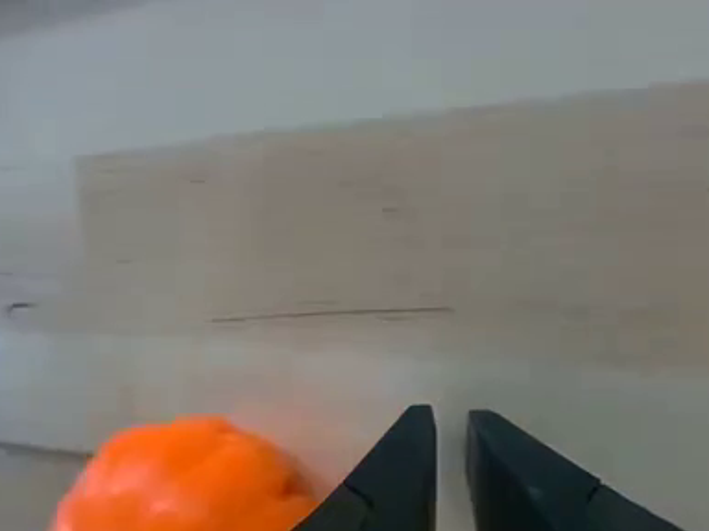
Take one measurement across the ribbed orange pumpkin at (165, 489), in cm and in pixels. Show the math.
Actual size ≈ 4.3 cm
Edge pixels: (71, 491), (308, 487)
Apparent size = √((308 - 71)² + (491 - 487)²) = 237 px
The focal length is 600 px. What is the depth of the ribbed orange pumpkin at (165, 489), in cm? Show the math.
Distance from the camera = focal length × actual size / apparent size = 600 × 4.3 / 237 = 10.9 cm
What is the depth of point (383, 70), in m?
0.11
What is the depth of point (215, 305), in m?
0.13
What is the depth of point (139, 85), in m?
0.13
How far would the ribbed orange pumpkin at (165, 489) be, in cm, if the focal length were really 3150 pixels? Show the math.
Distance from the camera = focal length × actual size / apparent size = 3150 × 4.3 / 237 = 57.2 cm
